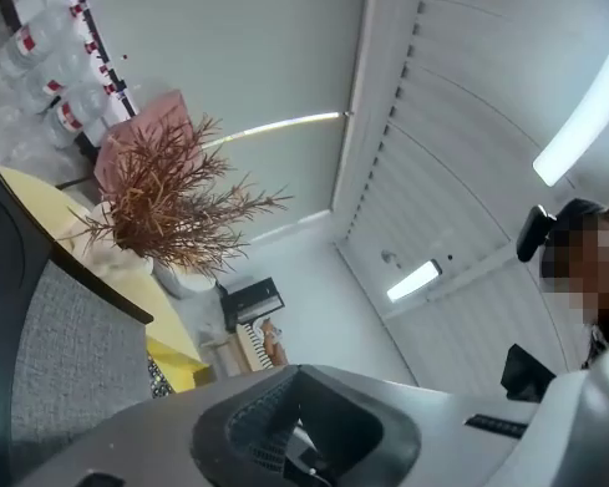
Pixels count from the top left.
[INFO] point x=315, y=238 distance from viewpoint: 372.3 cm
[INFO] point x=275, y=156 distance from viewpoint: 217.4 cm
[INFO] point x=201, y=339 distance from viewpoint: 171.7 cm
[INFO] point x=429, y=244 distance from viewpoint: 215.9 cm
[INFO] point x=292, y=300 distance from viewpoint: 355.5 cm
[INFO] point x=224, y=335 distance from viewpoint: 241.1 cm
